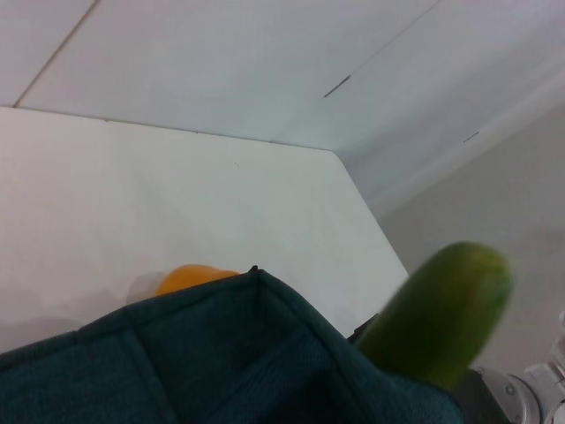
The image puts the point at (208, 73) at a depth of 0.53m.
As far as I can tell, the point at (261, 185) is 0.69m from the camera.
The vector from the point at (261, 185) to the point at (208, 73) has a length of 0.19m.
